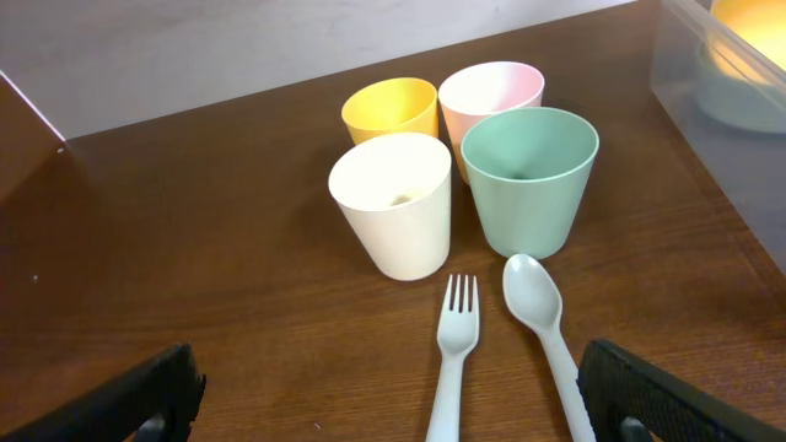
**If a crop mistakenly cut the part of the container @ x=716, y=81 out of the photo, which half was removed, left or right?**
right

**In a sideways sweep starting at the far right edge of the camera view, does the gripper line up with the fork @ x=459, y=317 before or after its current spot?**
before

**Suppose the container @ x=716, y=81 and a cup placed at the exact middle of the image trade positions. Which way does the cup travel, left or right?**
right

